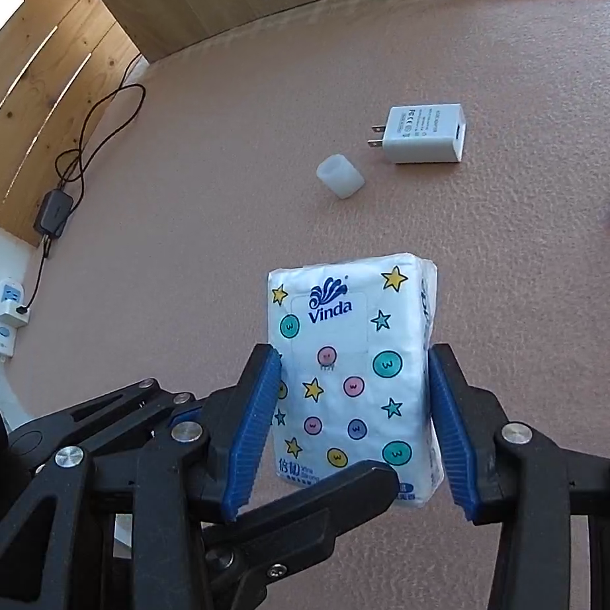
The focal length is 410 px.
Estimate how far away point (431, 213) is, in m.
0.242
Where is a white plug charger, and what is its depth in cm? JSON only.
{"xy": [427, 131], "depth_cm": 23.8}
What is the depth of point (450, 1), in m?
0.315
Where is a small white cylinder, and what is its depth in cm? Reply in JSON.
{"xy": [335, 171], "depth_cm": 25.4}
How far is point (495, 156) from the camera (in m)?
0.237
